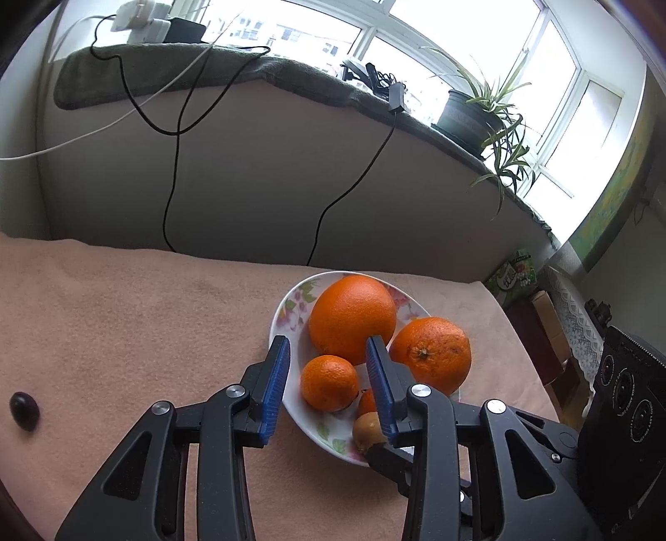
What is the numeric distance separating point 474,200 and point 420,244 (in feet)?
0.529

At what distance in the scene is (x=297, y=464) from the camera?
138 mm

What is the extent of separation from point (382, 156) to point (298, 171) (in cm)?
12.9

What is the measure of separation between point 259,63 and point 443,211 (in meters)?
0.427

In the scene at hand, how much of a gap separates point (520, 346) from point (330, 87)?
515 millimetres

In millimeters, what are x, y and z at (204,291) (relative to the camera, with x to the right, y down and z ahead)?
(-107, 13, 203)

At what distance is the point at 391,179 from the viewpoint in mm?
386

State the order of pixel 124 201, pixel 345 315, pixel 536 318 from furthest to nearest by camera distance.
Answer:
pixel 536 318 > pixel 124 201 > pixel 345 315

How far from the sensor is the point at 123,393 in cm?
11.7

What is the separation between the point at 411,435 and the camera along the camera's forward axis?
0.214 ft

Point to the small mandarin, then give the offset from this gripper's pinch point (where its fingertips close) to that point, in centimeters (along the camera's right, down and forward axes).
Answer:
(329,383), offset (0.1, 2.8, 1.0)

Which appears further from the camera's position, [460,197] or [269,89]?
[460,197]

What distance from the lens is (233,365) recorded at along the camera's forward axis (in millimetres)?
171

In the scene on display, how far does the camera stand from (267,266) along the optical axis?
0.852 feet

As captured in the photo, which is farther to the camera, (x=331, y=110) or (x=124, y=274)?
(x=331, y=110)

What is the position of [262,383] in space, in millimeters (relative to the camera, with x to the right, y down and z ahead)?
(-24, 38, 84)

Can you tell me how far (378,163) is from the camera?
35.7 cm

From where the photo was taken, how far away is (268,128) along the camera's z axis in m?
0.275
